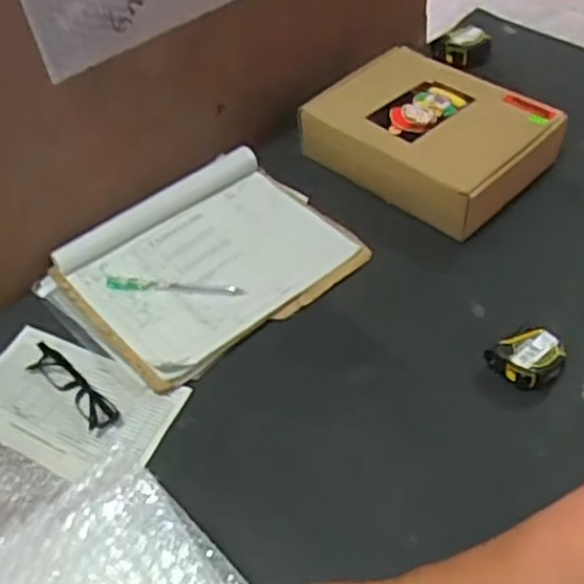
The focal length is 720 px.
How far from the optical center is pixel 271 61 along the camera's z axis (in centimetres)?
87.9

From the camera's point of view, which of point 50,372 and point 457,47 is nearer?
point 50,372

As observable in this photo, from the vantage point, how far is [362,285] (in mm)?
802

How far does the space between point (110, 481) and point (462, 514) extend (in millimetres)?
294

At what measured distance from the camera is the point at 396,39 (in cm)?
106.3

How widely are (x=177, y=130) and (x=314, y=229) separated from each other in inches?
8.00

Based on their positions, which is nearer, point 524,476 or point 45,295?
point 524,476

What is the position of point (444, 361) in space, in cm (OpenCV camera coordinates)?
(15.6, 7.1, 73.8)

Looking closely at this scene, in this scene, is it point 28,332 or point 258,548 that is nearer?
point 258,548

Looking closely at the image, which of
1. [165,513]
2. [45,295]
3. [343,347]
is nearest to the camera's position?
[165,513]

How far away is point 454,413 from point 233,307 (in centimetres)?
25.8

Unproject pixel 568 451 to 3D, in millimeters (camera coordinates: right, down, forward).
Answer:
(250, 144, 652)

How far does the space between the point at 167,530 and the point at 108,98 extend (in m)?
0.486

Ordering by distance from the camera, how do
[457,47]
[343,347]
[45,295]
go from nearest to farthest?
[343,347] < [45,295] < [457,47]

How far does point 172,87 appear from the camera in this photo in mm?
822

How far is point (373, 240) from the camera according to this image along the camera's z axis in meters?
0.847

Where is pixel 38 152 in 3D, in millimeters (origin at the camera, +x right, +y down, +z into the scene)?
(-275, -151, 779)

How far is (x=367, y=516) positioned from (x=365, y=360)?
6.53 inches

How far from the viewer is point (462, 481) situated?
63.2 cm

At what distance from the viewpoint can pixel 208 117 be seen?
0.875m

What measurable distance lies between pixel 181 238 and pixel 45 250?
6.26 inches

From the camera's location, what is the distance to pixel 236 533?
0.623 metres

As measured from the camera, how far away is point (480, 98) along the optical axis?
35.13 inches
